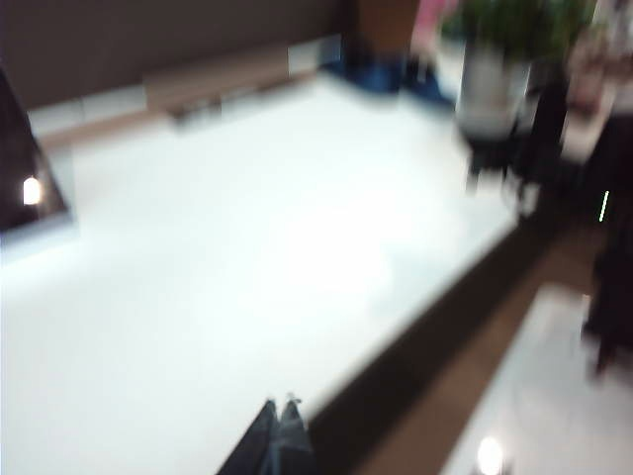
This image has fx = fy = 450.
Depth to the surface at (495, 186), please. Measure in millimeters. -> The camera is 719 mm from the surface at (495, 186).
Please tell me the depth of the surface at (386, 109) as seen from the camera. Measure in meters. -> The surface at (386, 109) sits about 0.957 m away.
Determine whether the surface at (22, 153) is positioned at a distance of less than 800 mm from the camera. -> yes
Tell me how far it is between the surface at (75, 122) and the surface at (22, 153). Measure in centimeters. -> Straight line: 28.4 cm.
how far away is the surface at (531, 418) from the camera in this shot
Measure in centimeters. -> Estimated at 44.2 cm.
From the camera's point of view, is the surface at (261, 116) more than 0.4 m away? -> yes
